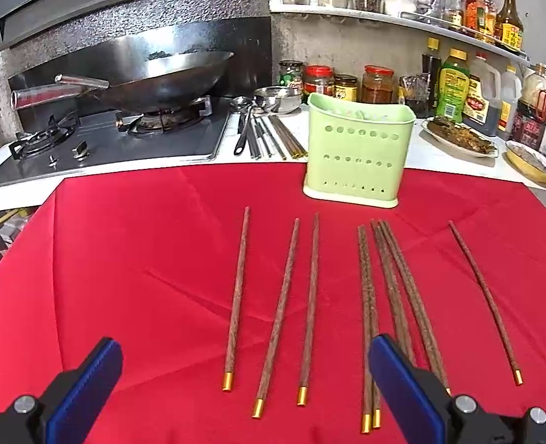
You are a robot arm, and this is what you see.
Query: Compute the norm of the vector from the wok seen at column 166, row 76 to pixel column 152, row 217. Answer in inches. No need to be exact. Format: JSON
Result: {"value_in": 11}
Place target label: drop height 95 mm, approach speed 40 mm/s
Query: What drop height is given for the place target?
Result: The drop height given is 95 mm.
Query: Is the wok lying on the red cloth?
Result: No, the wok is on the stove behind the cloth.
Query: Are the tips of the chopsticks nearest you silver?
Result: No, the tips nearest you are gold-coloured.
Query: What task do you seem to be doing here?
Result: Sorting or gathering chopsticks
